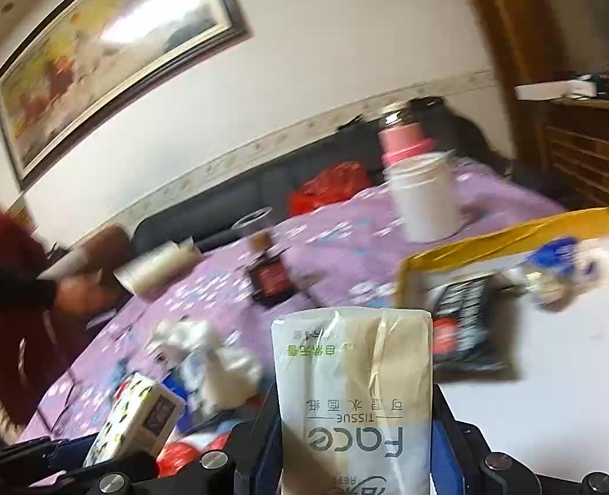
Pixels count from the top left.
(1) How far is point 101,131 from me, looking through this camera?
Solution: 72.4 inches
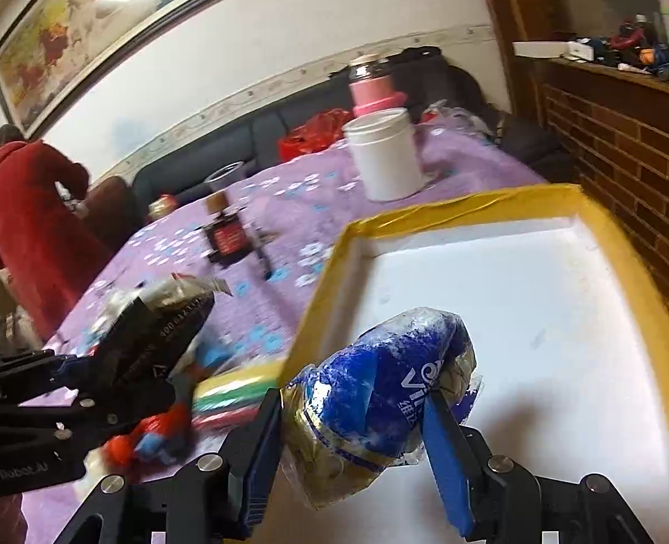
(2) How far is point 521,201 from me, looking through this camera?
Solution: 10.7 inches
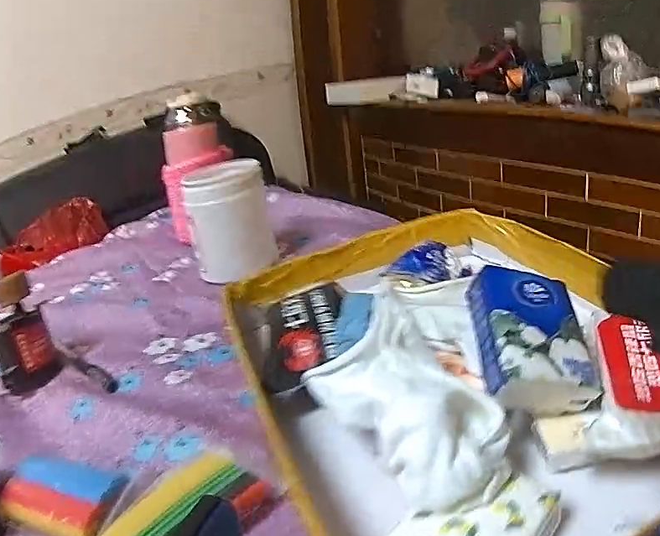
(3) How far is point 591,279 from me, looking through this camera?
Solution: 12.6 inches
